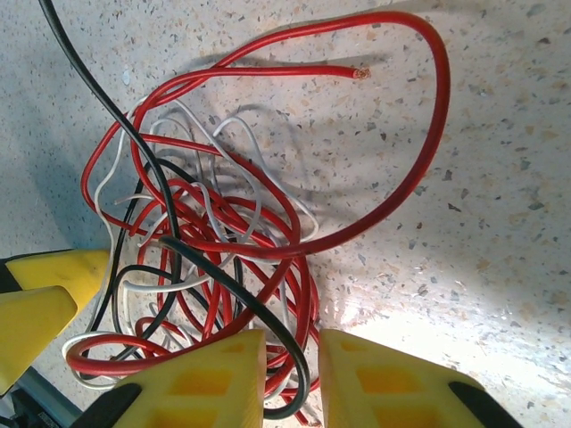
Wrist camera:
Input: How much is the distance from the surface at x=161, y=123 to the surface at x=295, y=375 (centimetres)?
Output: Looks like 14.2 cm.
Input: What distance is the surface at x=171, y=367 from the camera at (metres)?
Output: 0.071 m or so.
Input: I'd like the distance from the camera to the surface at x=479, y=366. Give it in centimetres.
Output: About 11.1 cm from the camera.
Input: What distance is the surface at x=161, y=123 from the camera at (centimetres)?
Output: Looks like 18.3 cm.
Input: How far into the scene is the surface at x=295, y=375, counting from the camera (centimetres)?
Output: It's roughly 15.7 cm from the lens.
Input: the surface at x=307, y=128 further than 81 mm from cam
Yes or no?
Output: yes
